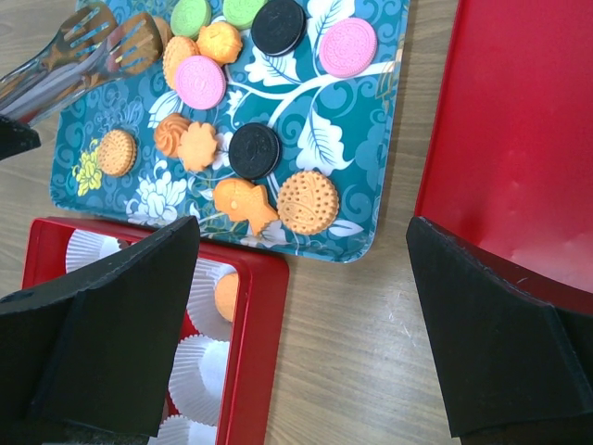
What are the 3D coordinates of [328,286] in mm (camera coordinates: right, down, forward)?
(21, 47, 274)

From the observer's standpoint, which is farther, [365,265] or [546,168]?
[365,265]

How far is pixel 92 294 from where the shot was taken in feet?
0.270

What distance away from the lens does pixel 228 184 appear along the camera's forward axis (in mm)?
293

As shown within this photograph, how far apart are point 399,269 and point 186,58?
24.6 centimetres

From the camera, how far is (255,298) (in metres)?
0.248

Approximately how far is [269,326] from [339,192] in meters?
0.113

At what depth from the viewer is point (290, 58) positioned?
295mm

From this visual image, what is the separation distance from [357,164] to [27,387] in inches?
9.20

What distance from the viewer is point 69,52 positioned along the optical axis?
28.2 cm

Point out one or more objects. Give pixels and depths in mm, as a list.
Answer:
- red lid [519, 139]: 225 mm
- worktop [371, 352]: 258 mm

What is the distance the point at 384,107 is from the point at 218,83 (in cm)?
14.5

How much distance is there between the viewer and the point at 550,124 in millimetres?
218

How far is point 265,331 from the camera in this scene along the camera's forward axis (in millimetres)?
265

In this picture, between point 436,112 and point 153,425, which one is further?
point 436,112

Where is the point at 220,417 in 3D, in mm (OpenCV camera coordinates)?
(-54, 129, 239)

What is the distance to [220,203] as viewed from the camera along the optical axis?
0.298 metres

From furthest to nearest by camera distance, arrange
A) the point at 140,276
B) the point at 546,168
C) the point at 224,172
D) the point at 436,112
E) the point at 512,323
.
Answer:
the point at 224,172
the point at 436,112
the point at 546,168
the point at 140,276
the point at 512,323
